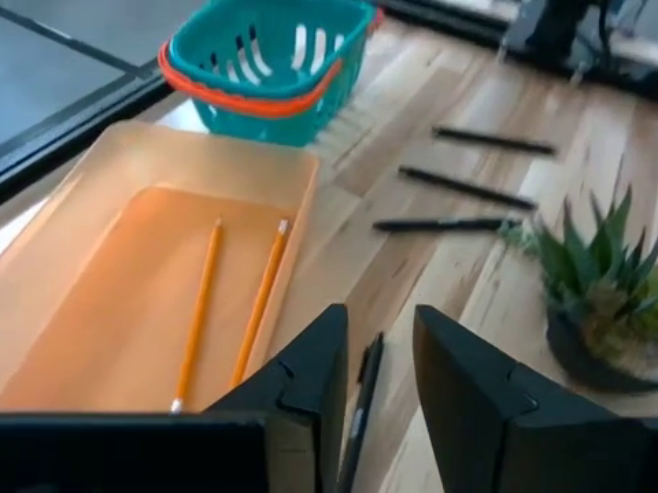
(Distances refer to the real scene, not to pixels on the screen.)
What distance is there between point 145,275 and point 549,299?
30.9 centimetres

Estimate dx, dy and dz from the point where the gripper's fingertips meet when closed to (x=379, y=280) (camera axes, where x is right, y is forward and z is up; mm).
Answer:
(29, 272, -9)

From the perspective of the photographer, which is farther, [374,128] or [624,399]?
[374,128]

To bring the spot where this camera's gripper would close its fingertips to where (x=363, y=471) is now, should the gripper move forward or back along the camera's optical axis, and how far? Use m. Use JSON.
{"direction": "forward", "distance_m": 0.181}

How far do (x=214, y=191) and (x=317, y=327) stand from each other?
0.36m

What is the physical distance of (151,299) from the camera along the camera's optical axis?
35.8 centimetres

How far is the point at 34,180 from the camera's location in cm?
43.4

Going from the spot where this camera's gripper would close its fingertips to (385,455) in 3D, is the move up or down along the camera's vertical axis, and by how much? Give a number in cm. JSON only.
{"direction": "down", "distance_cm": 12.1}

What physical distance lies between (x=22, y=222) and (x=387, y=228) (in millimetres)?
327

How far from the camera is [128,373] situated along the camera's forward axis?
321 mm

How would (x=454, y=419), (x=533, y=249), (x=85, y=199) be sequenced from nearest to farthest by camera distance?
(x=454, y=419) < (x=85, y=199) < (x=533, y=249)

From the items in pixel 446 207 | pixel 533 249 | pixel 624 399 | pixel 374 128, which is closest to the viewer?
pixel 624 399

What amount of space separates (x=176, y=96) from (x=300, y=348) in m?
0.52

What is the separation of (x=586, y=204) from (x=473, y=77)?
246 mm

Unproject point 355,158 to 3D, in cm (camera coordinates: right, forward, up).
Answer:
(2.9, 47.7, 9.5)

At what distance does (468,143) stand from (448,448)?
0.47 meters

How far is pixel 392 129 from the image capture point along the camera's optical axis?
511mm

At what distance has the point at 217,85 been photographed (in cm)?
39.9

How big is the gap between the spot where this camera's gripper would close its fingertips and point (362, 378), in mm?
231

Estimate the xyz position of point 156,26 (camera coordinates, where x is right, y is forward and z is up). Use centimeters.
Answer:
(-92.6, 242.7, 118.7)

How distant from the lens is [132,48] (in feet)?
7.47

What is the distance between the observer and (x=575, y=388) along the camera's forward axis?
0.32 meters

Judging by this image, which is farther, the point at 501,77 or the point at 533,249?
the point at 501,77

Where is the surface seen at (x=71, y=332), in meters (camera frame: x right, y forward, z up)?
(-0.192, 0.338, -0.064)

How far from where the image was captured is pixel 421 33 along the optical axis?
0.66 m

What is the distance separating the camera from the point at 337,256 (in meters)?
0.39
